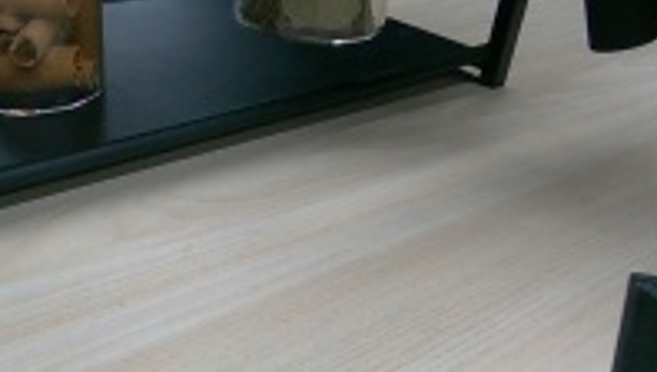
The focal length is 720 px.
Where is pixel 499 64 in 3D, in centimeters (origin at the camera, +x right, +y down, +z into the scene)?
(8.4, -6.0, 38.7)

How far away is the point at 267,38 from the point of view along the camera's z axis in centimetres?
40.5

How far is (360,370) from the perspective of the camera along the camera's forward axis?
0.191 m

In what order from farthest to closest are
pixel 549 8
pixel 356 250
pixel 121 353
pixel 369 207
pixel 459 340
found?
pixel 549 8
pixel 369 207
pixel 356 250
pixel 459 340
pixel 121 353

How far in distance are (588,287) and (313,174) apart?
10.7 cm

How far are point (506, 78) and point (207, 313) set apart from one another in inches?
9.88

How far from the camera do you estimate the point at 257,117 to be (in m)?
0.313

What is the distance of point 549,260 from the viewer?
25.5cm

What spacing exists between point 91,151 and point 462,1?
1.160 ft

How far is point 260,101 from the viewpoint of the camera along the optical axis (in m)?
0.317

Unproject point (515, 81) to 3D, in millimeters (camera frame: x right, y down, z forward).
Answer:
(98, -55, 411)

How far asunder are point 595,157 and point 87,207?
0.220 meters

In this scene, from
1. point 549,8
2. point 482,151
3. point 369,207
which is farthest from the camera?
point 549,8

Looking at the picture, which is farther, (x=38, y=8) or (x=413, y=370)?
(x=38, y=8)

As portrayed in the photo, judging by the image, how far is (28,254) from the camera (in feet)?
0.709

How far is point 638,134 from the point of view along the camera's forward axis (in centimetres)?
36.6

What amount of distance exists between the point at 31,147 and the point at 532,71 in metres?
0.283

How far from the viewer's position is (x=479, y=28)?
0.487m

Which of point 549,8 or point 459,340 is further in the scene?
point 549,8

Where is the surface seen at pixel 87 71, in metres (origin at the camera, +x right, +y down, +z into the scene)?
(-0.103, -0.049, 0.300)

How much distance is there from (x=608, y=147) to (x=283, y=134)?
0.147 m

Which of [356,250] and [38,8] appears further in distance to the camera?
[38,8]

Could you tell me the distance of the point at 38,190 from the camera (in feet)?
0.822
